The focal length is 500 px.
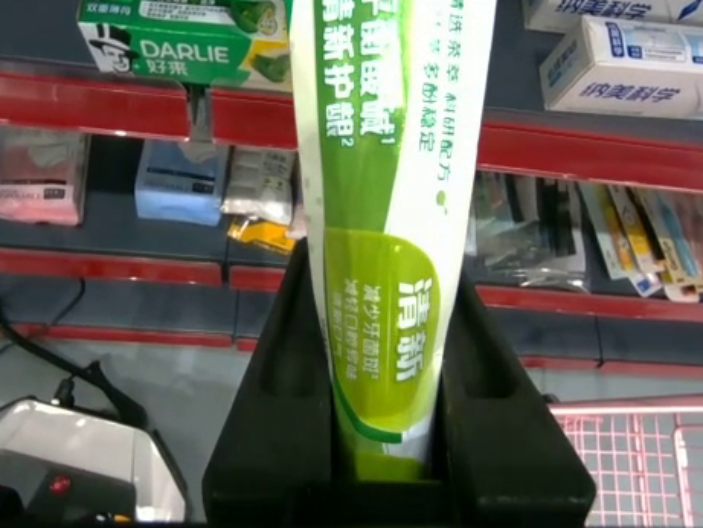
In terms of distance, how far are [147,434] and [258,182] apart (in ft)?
1.789

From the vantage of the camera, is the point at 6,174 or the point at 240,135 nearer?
the point at 240,135

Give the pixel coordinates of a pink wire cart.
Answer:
[696, 470]

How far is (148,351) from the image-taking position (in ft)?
3.713

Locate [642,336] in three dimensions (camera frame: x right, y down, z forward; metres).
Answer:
(0.706, 0.177, 1.266)

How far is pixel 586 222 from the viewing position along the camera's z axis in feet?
2.708

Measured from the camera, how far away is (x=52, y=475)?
0.872 metres

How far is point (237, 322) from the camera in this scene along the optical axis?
3.578 ft

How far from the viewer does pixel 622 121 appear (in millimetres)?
378

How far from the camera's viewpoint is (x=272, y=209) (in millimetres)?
713

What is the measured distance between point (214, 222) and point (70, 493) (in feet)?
1.911

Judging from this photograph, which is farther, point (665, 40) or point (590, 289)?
point (590, 289)

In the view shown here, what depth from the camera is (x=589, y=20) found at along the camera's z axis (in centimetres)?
33.4

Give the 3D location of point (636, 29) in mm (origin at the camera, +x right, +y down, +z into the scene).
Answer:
(185, -153, 338)

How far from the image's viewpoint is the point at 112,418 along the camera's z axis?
40.33 inches

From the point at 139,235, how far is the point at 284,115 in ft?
1.493

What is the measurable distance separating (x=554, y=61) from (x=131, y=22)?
0.915 feet

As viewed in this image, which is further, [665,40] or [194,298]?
[194,298]
